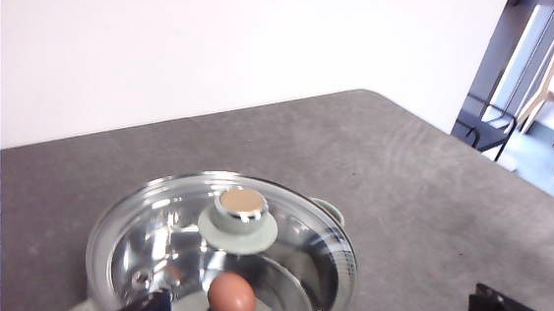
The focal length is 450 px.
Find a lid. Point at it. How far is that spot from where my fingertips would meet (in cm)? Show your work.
Where the fingertips would meet: pixel (322, 300), depth ≈ 13.3 cm
Lid: pixel (187, 229), depth ≈ 48.1 cm
Ahead = object depth - fingertip depth = 48.1 - 13.3 = 34.8 cm
Right of the fingertips ≈ -14.5 cm
Down from the fingertips ≈ -0.6 cm
Total distance = sqrt(ahead^2 + right^2 + down^2) = sqrt(34.8^2 + (-14.5)^2 + (-0.6)^2) = 37.7 cm
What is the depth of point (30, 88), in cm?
64.4
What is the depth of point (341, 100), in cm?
107.4
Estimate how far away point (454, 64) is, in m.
1.430
